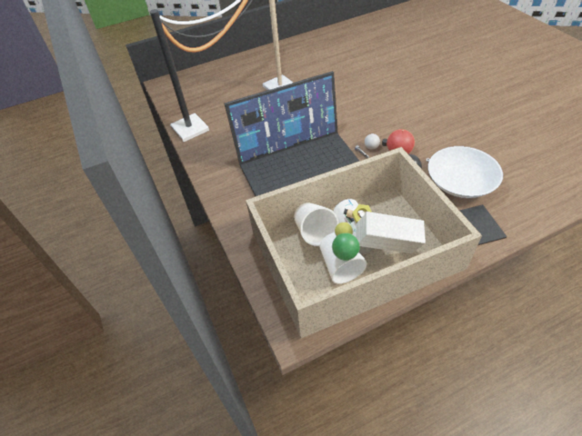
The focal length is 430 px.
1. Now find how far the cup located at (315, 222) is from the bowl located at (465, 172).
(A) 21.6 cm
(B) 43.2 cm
B
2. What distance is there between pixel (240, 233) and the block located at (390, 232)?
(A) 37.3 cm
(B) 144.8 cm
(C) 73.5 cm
A
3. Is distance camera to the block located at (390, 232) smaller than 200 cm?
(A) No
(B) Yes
B
